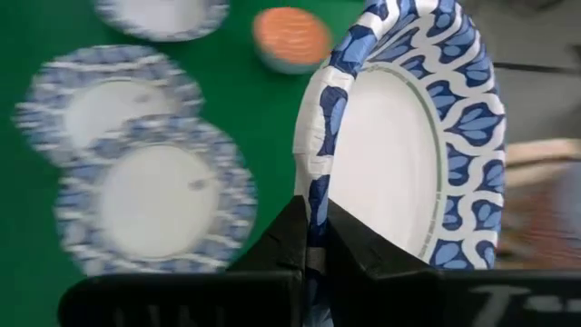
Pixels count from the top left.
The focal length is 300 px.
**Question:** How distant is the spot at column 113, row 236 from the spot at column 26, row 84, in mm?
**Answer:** approx. 246 mm

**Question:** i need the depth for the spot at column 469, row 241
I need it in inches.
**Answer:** approx. 7.5 in

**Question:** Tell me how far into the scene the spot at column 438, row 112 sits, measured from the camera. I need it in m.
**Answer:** approx. 0.194 m

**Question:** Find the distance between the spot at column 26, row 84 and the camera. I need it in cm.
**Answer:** approx. 38.1 cm

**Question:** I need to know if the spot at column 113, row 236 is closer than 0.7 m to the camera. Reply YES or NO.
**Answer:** YES

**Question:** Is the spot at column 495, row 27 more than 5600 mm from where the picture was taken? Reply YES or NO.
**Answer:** NO

